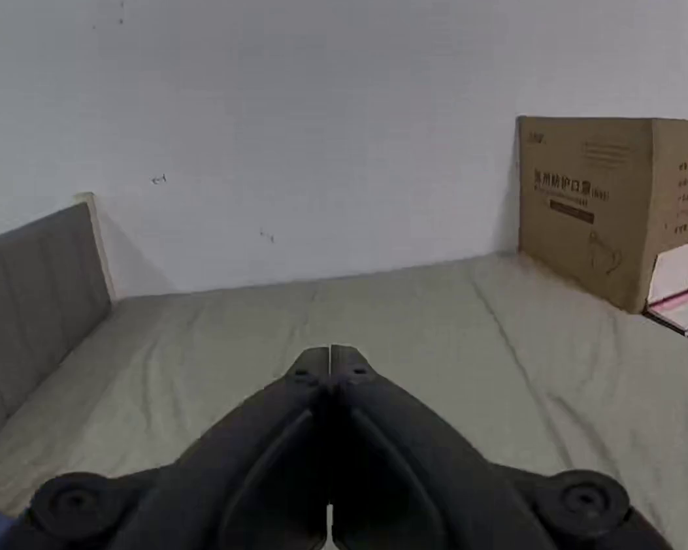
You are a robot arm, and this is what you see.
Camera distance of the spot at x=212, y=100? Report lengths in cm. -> 98 centimeters
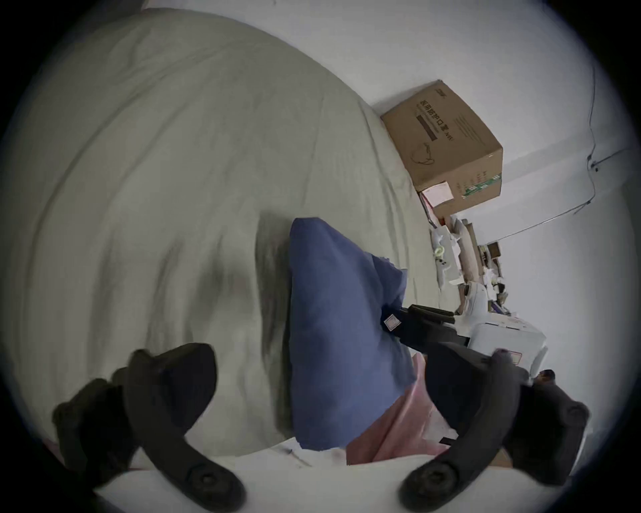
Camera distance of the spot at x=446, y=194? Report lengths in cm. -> 81 centimeters
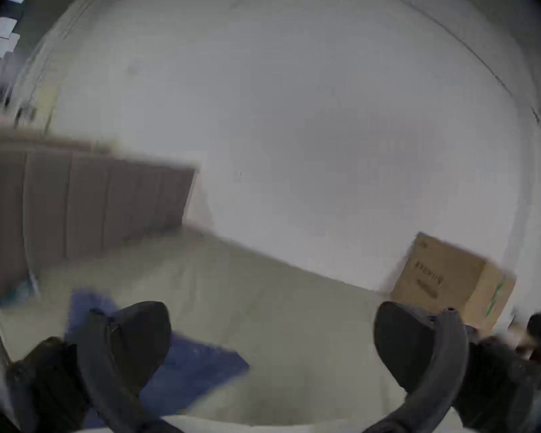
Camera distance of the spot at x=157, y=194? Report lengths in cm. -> 79 centimeters
